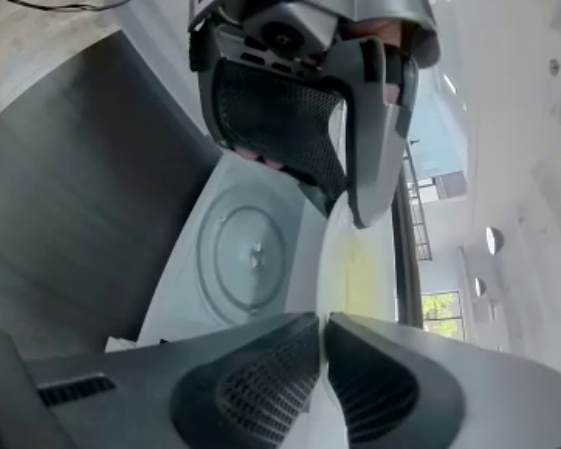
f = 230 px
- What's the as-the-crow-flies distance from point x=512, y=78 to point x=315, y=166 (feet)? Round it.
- The distance separating point x=512, y=78 and point x=315, y=166 is roughly 14 ft.
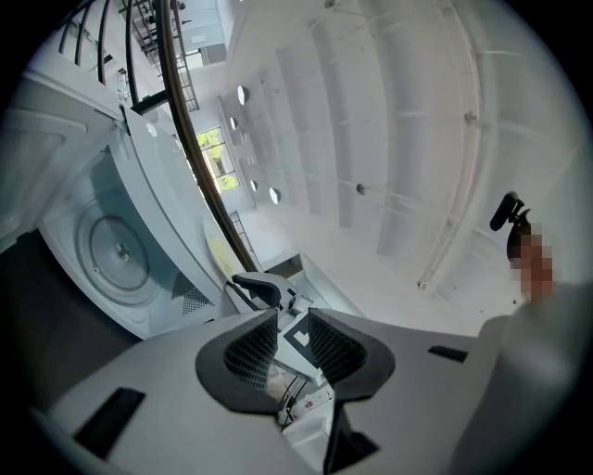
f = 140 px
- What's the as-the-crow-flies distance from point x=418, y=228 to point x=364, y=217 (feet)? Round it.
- The distance separating point x=418, y=228 and point x=364, y=217 is roughly 4 ft.
